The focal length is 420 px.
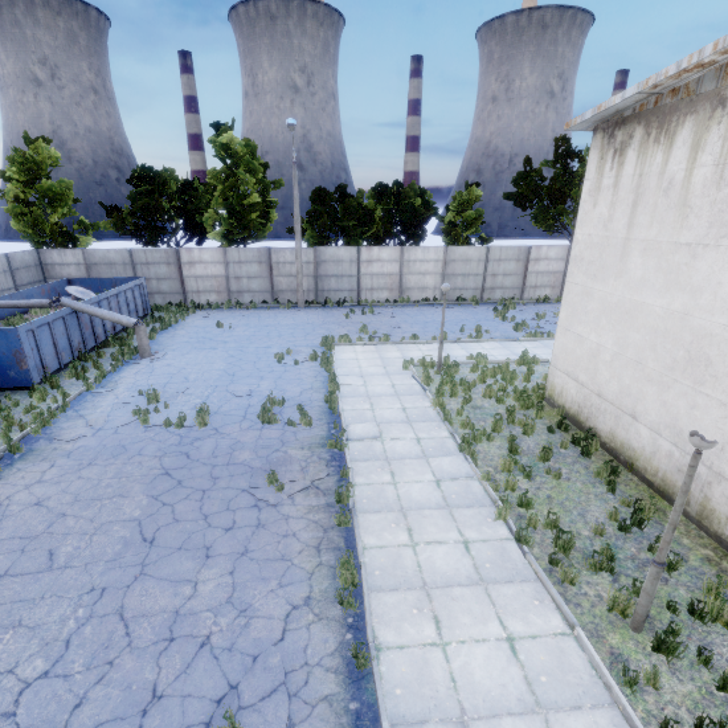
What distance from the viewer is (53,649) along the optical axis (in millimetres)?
5842

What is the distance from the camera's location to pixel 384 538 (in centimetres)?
813

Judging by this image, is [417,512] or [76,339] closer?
[417,512]

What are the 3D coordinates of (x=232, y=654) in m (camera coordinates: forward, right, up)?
(5.85, -1.90, -4.19)

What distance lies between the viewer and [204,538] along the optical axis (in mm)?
8023

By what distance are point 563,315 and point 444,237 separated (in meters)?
21.3

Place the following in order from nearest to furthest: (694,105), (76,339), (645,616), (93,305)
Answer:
(645,616) → (694,105) → (76,339) → (93,305)

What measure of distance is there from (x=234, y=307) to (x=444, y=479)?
71.1 feet

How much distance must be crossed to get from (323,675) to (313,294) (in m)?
25.1

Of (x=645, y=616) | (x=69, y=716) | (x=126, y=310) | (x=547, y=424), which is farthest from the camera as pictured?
(x=126, y=310)

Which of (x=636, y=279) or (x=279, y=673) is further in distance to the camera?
(x=636, y=279)

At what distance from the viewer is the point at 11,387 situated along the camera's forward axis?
14.5 metres

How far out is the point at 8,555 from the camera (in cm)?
749

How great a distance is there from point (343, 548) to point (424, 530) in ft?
5.47

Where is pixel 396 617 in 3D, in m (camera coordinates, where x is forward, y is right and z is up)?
(6.49, 0.50, -3.98)

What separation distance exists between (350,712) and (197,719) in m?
1.91

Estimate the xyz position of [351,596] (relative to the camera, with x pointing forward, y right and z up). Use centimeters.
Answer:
(669, -21, -377)

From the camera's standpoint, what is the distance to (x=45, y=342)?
1541cm

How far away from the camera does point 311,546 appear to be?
7.88m

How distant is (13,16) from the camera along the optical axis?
79.5 metres

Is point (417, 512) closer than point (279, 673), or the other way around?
point (279, 673)

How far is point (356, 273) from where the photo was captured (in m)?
28.8

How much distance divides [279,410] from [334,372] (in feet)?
10.0
